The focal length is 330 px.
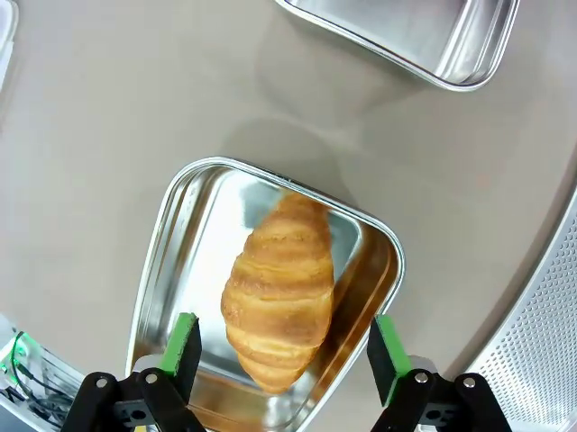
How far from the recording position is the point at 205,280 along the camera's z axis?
22.2 centimetres

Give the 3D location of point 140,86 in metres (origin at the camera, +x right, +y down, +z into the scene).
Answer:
(-0.099, -0.090, 0.187)

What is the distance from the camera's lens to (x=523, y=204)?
0.199 meters

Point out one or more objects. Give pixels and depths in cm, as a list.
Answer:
- golden croissant (281,288): 17.7 cm
- empty steel container (425,46): 17.1 cm
- steel airtight container (167,233): 16.8 cm

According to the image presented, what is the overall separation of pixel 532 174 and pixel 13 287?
478 millimetres

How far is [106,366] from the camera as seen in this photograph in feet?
0.853

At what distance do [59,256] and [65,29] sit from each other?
0.187m

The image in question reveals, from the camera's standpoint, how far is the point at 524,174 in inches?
7.57

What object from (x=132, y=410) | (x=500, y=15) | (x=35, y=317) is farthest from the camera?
(x=35, y=317)

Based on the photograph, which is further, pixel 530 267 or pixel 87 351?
pixel 87 351

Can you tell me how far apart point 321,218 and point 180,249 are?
9.5cm

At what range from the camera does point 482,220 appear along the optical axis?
0.204 meters

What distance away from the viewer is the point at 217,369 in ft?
0.809

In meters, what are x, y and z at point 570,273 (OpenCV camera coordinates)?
(0.252, 0.046, 0.212)

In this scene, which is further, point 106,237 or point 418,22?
point 106,237

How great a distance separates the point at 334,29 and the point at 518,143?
0.515 ft

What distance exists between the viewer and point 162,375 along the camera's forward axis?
0.090 meters

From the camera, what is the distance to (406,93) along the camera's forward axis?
0.183 m
